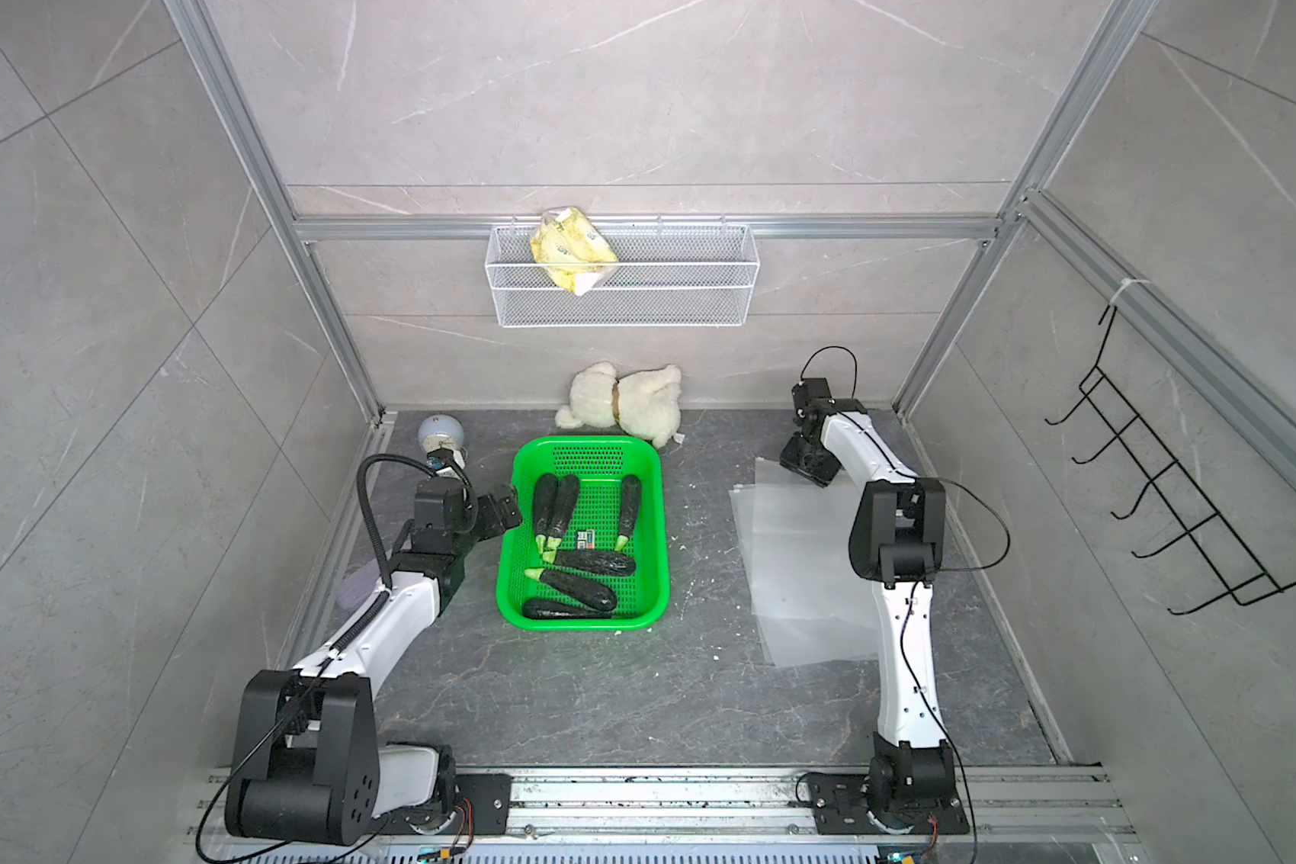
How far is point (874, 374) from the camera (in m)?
1.206
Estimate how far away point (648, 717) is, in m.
0.826
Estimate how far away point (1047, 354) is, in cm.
87.2
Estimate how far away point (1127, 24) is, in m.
0.719
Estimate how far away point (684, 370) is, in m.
1.168
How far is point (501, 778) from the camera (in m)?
0.770
